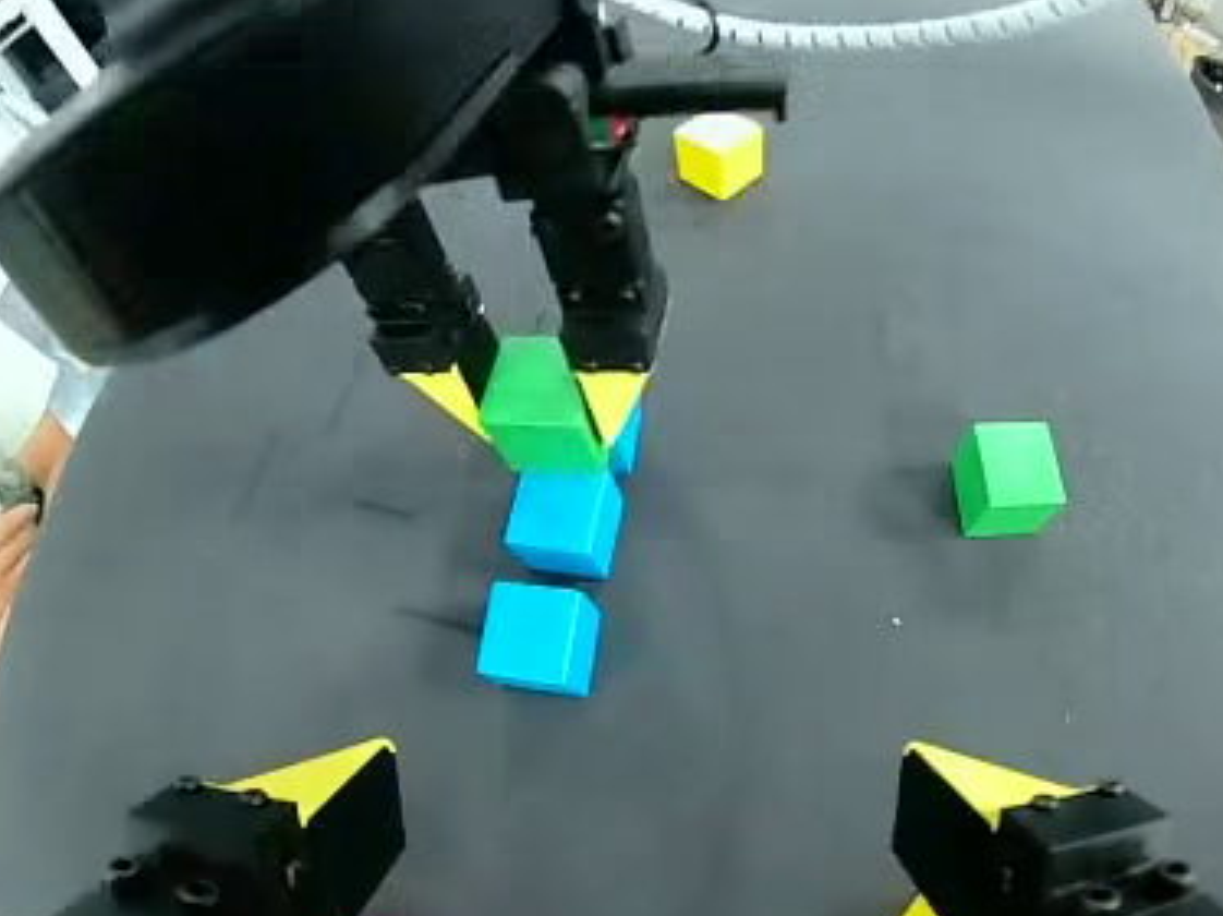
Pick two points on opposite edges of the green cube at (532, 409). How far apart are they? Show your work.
Actual size ~ 4.1 cm
Opposite edges: (503, 339), (557, 469)
Size in the image = sqrt((557 - 503)**2 + (469 - 339)**2) = 141 px
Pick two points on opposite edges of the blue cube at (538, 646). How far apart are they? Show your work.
Actual size ~ 3.2 cm
Opposite edges: (532, 687), (547, 586)
Size in the image = sqrt((547 - 532)**2 + (687 - 586)**2) = 102 px
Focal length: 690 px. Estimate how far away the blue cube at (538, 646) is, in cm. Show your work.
Distance from the camera = focal length * actual size / size in the image = 690 * 3.2 / 102 = 21.6 cm
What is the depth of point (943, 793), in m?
0.08
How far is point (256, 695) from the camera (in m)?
0.24
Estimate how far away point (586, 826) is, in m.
0.21
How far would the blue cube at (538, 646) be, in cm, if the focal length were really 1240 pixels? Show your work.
Distance from the camera = focal length * actual size / size in the image = 1240 * 3.2 / 102 = 38.9 cm
